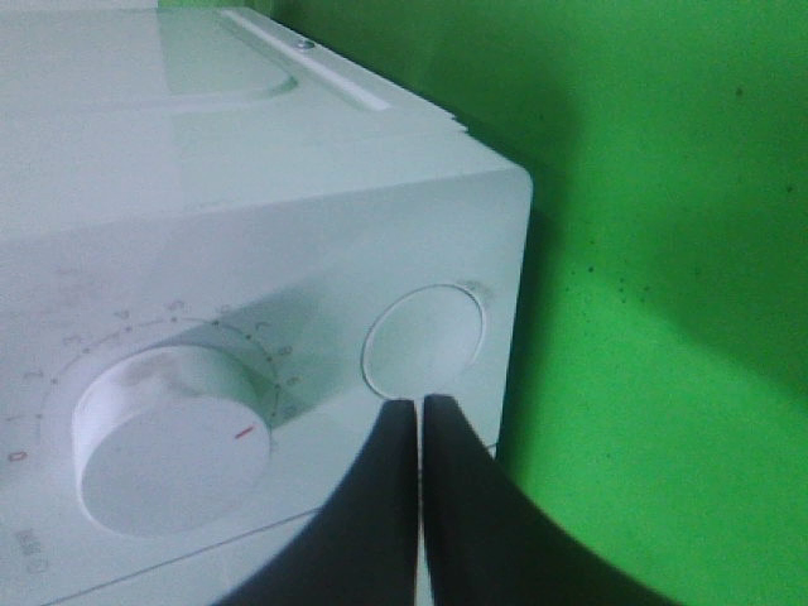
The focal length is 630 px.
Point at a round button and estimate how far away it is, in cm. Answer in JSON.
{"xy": [423, 338], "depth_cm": 15.5}
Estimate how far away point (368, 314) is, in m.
0.145
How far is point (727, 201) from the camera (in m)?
0.124
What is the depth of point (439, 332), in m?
0.156
